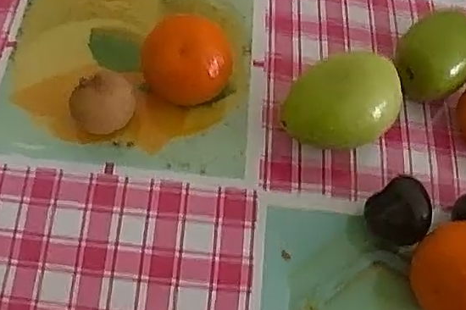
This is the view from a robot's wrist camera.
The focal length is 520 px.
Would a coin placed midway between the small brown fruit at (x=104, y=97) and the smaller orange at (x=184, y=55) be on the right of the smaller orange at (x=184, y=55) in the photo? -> No
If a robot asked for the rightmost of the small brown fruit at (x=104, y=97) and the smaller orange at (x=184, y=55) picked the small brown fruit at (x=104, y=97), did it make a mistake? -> Yes
